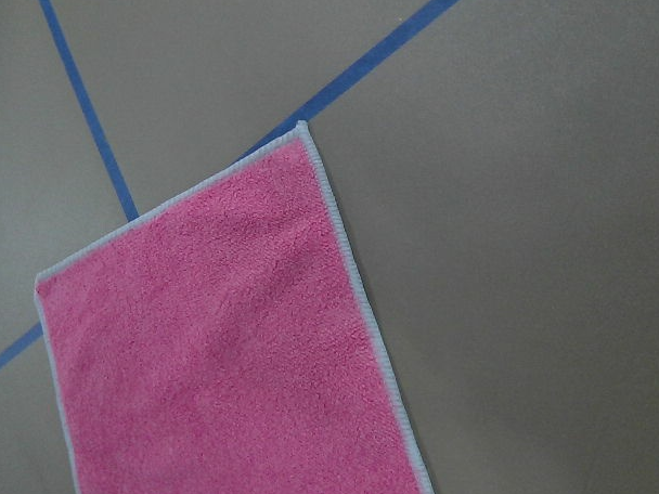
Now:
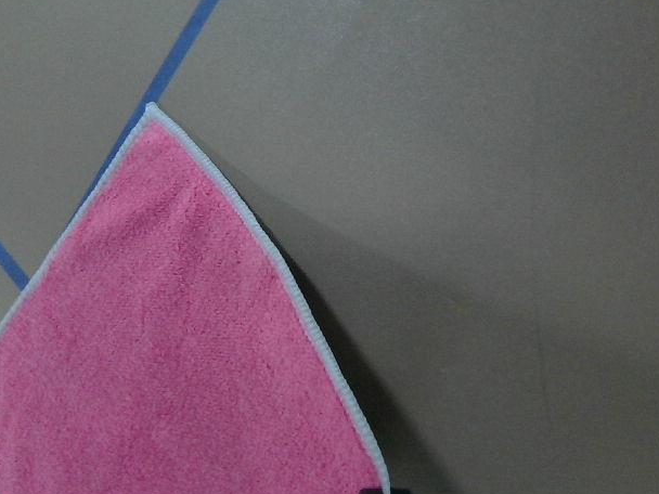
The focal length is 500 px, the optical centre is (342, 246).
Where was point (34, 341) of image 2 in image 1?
[126, 268]
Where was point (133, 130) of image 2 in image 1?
[278, 139]
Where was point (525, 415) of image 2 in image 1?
out of view
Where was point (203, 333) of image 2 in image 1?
[269, 344]
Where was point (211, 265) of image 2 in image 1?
[298, 294]
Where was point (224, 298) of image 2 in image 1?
[298, 327]
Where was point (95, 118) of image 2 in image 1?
[249, 109]
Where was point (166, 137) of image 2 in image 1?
[305, 162]
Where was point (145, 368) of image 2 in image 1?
[211, 344]
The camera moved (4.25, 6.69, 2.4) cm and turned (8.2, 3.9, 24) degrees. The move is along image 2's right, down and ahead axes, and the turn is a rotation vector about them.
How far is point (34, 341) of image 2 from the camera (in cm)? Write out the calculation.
In image 1: (126, 268)
Lens distortion: small
Corrected for the turn = (126, 268) rotated by (-8.2, -3.9, -24) degrees = (123, 440)
Shift in y = 440 - 341 = 99 px
Pixels from centre = 440 - 246 = 194 px
Depth = (focal length · move down - pixels from centre · move ahead) / shift = (500 · 6.69 - 194 · 2.4) / 99 = (3345 - 465.6) / 99 = 2879.4 / 99 = 29.1 cm
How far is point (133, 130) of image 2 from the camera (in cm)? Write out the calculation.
In image 1: (278, 139)
Lens distortion: small
Corrected for the turn = (278, 139) rotated by (-8.2, -3.9, -24) degrees = (222, 251)
Shift in y = 251 - 130 = 121 px
Pixels from centre = 251 - 246 = 5 px
Depth = (focal length · move down - pixels from centre · move ahead) / shift = (500 · 6.69 - 5 · 2.4) / 121 = (3345 - 12) / 121 = 3333 / 121 = 27.5 cm
